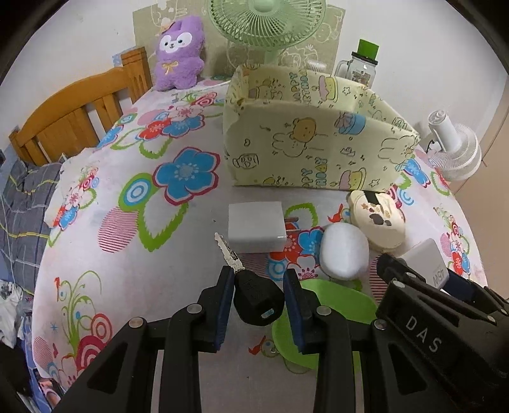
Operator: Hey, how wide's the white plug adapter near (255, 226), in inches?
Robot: 1.8
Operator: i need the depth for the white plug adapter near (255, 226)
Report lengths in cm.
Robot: 15.3
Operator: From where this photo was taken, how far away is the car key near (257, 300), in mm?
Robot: 102
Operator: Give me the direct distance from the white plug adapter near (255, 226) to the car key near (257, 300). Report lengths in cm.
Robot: 6.5
